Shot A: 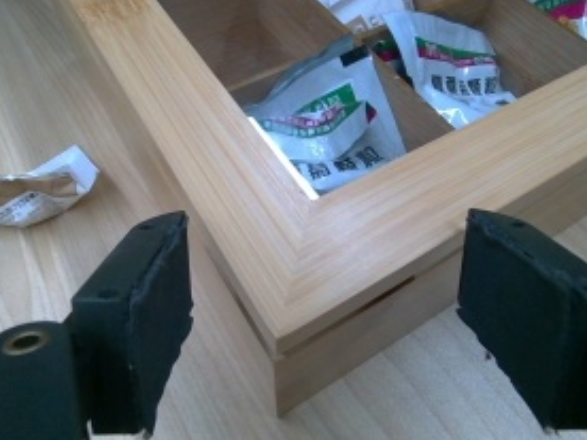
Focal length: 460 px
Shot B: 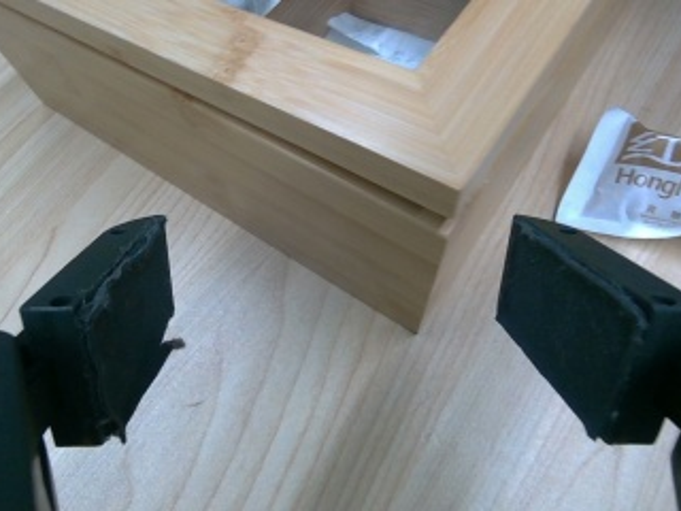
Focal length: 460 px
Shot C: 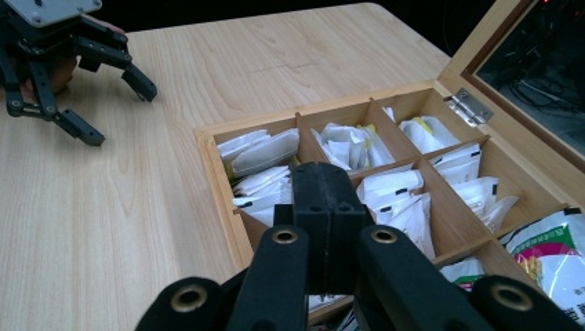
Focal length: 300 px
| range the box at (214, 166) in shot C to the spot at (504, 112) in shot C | 232 mm |
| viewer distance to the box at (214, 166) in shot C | 201 mm |
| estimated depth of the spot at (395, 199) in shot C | 207 mm |
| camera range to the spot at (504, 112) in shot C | 242 mm |
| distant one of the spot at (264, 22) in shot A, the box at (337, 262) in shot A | the spot at (264, 22) in shot A |
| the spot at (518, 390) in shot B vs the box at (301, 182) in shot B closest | the box at (301, 182) in shot B |
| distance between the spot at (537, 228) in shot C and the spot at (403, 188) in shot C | 85 mm |
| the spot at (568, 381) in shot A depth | 71 mm |
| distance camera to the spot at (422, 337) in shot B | 172 mm |
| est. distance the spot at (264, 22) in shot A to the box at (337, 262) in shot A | 148 mm |
